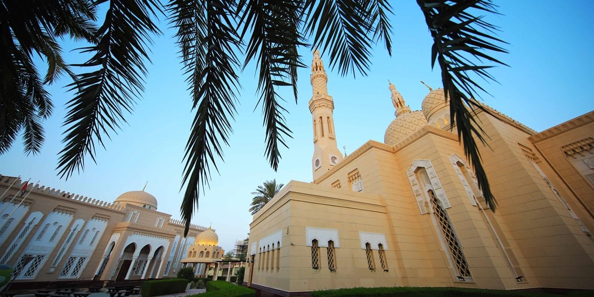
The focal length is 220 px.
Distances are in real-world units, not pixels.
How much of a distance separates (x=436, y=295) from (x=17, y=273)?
846 inches

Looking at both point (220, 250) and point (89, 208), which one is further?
point (220, 250)

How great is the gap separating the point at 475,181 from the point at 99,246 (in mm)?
24833

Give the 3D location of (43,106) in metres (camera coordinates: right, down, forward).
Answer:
(-7.02, -1.16, 6.03)

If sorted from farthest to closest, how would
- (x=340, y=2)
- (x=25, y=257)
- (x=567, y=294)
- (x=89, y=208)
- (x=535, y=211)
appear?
(x=89, y=208) > (x=25, y=257) > (x=535, y=211) > (x=567, y=294) > (x=340, y=2)

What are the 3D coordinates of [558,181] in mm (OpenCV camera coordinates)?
(10564, 1355, 8820)

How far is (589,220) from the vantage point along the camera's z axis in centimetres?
773

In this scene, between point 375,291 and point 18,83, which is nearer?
point 18,83

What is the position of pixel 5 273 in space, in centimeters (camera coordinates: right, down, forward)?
(-1073, 459, 803)

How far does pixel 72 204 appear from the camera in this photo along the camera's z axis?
638 inches

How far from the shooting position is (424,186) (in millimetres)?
8773

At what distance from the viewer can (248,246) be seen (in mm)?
11703

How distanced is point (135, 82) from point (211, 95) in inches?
37.9

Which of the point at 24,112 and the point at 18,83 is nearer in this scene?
the point at 18,83

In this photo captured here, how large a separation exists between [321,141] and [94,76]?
14494 millimetres

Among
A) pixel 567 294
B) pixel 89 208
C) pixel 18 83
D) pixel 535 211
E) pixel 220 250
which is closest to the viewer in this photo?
pixel 18 83

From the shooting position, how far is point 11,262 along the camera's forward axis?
1283 cm

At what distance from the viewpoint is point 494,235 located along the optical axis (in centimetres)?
706

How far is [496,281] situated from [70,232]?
78.4 feet

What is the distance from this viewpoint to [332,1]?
186 centimetres

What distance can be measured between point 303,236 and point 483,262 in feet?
17.1

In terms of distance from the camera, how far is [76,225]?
635 inches

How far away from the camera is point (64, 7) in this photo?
2098mm
